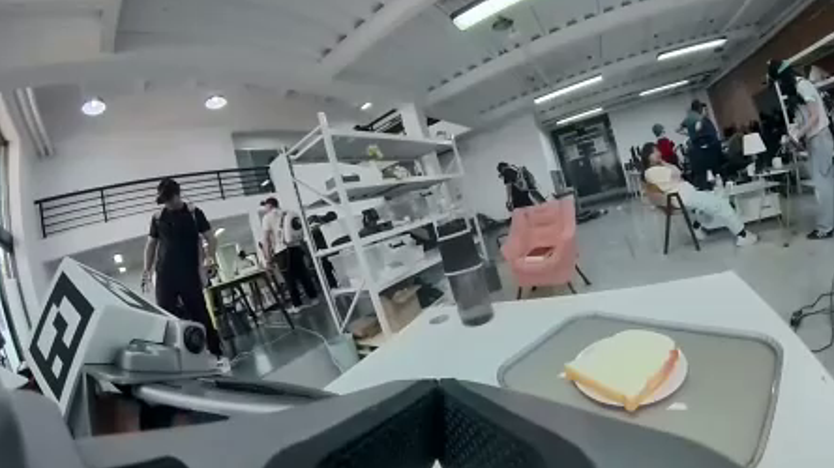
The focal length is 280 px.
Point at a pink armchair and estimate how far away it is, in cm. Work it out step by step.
Location: (538, 227)
Edges: (505, 256), (577, 242)
Span in pixels = sqrt((577 - 505)^2 + (256 - 242)^2) = 73 px
True span ≈ 63.7 cm
Distance = focal length * true span / span in pixels = 280 * 63.7 / 73 = 244.3 cm
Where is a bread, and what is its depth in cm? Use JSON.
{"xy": [625, 365], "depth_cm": 31.1}
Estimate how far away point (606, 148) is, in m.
5.305
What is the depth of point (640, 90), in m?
4.699
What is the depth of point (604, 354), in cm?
34.8
